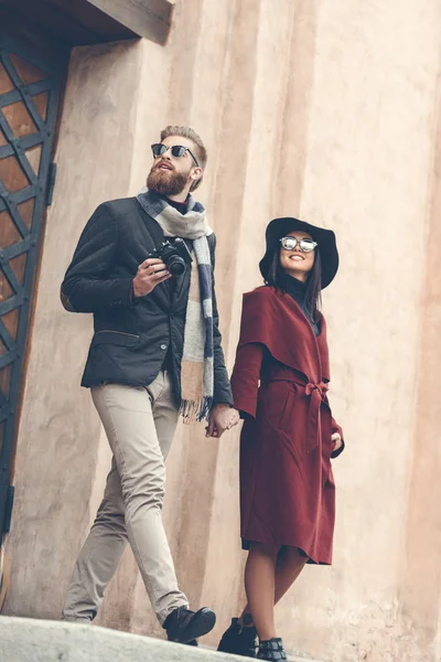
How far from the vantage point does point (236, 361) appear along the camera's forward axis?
37.3ft

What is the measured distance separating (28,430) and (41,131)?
66.8 inches

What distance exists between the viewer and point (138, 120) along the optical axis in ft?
43.9

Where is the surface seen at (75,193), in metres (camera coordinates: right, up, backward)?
(-0.79, 0.75, -13.37)

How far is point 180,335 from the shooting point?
10.4 meters

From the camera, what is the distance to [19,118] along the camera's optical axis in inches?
521

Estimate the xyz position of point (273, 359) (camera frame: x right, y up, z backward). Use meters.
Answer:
(0.25, -0.13, -11.34)

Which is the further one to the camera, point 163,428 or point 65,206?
point 65,206

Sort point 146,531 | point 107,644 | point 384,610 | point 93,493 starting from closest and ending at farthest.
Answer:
point 107,644
point 146,531
point 93,493
point 384,610

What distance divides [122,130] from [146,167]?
0.23 meters

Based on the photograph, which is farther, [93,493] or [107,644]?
[93,493]

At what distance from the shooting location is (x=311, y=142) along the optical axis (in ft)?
48.4

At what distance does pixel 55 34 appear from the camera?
13.7 metres

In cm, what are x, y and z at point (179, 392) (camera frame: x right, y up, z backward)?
(-17, -26, -1026)

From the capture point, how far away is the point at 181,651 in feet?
28.0

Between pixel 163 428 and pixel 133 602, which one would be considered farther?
pixel 133 602

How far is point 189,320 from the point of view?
1052 cm

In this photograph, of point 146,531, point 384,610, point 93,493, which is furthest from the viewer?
point 384,610

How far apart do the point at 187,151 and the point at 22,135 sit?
2.62 metres

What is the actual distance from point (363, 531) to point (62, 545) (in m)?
2.85

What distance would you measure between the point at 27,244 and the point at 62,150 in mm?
679

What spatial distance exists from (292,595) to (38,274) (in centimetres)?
241

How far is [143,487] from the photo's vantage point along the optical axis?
386 inches
